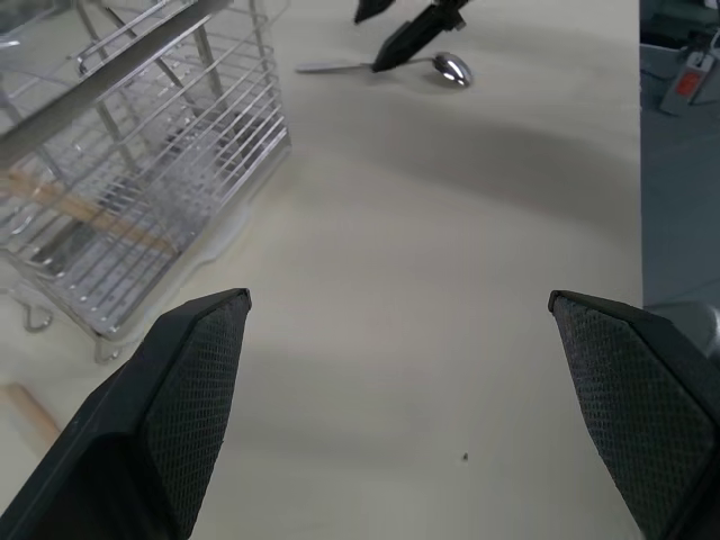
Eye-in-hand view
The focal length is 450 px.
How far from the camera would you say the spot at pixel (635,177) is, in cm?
32.5 centimeters
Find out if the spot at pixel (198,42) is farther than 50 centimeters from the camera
no
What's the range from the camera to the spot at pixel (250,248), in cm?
29.5 centimeters
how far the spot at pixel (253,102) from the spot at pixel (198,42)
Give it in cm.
6.8 centimeters
